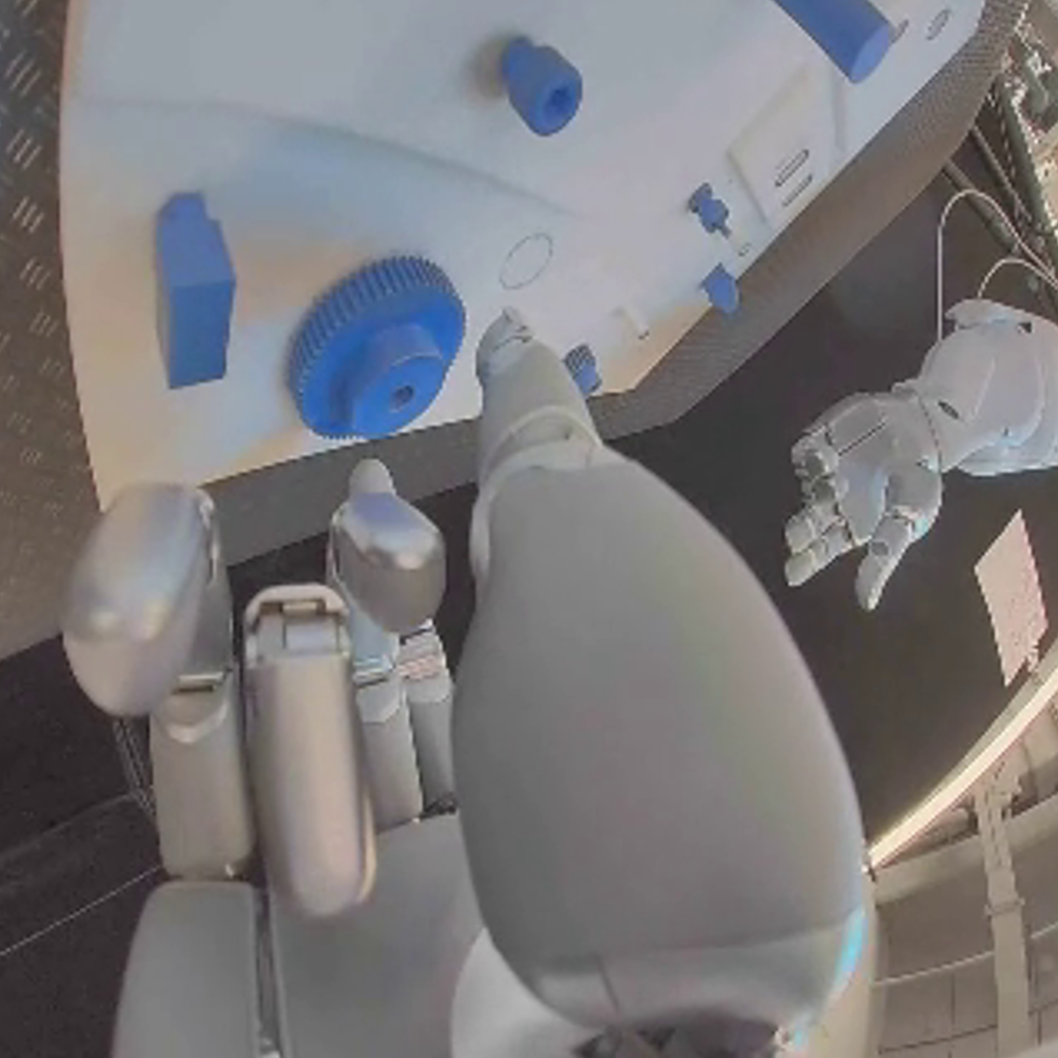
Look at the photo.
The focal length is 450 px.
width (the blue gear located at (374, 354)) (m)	0.056
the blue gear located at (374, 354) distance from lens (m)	0.120
